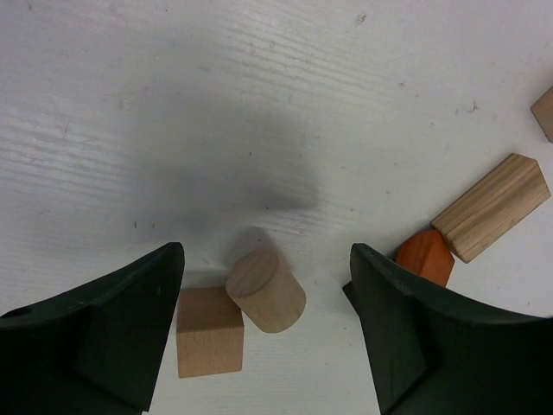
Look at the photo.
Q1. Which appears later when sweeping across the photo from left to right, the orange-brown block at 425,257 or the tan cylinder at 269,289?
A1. the orange-brown block

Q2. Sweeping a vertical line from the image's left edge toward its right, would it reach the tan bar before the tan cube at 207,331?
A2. no

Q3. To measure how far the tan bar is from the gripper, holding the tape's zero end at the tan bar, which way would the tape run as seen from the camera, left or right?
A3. left

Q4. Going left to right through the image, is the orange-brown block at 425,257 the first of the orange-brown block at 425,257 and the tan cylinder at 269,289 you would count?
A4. no

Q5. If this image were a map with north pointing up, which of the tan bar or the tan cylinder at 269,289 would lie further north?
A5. the tan bar

